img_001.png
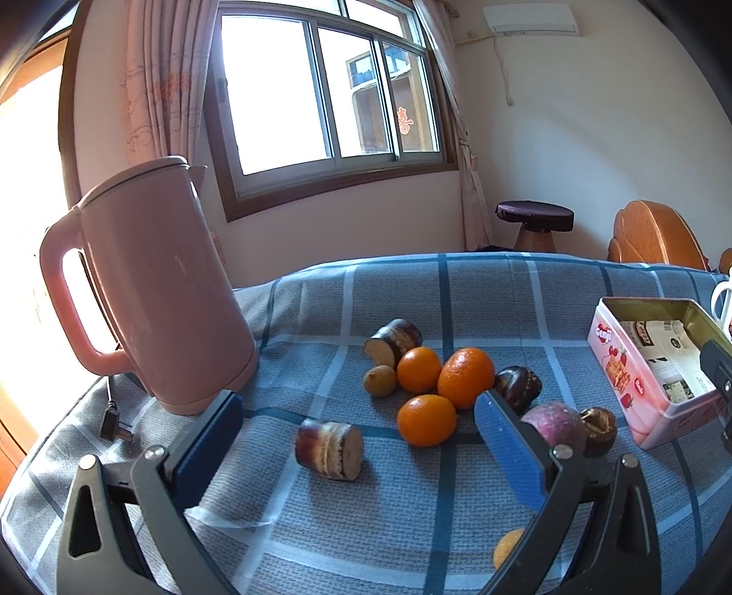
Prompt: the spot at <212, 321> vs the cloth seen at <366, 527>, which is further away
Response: My answer is the spot at <212, 321>.

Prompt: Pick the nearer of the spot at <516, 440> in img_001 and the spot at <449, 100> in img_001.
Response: The spot at <516, 440> in img_001 sits closer.

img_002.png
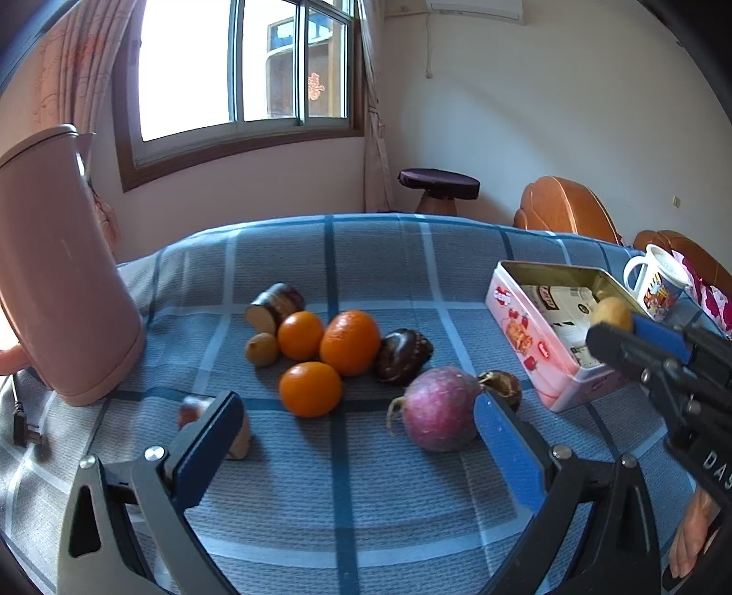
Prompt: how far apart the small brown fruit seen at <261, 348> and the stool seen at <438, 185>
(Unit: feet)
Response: 6.1 feet or so.

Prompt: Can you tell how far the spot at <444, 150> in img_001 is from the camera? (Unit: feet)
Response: That's 6.0 feet.

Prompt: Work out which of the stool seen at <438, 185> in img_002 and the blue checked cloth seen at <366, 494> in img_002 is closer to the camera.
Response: Looks like the blue checked cloth.

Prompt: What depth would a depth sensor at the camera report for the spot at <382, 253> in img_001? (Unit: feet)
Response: About 5.0 feet.

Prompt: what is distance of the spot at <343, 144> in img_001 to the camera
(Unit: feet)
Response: Close to 4.2 feet.

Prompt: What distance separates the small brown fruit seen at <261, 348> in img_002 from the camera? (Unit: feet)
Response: It's about 0.7 feet away.

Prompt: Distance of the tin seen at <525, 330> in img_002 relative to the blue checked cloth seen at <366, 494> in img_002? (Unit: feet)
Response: Roughly 0.6 feet in a straight line.

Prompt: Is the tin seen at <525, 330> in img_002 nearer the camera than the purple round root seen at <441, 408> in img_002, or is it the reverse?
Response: The purple round root is nearer.

